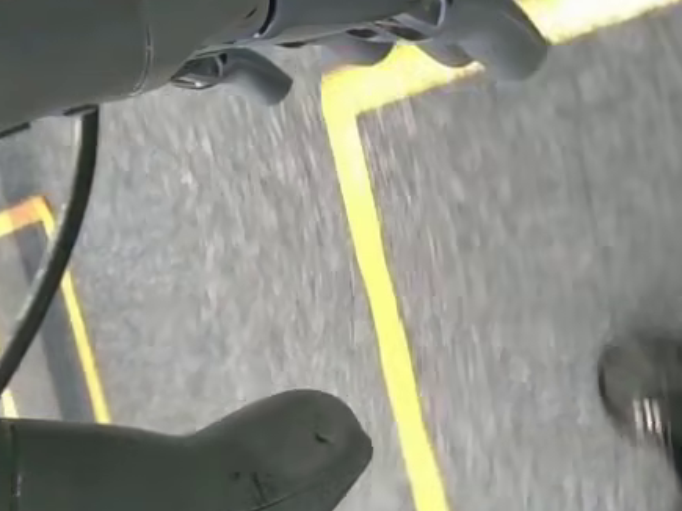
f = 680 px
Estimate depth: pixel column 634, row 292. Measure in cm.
35.3
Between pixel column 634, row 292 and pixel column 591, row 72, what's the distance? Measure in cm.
11.6
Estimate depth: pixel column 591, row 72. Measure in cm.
34.2
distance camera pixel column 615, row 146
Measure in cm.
34.2
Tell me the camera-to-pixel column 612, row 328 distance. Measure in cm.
36.6
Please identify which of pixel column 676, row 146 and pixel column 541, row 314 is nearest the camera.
pixel column 676, row 146
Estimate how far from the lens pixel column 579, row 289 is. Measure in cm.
37.4
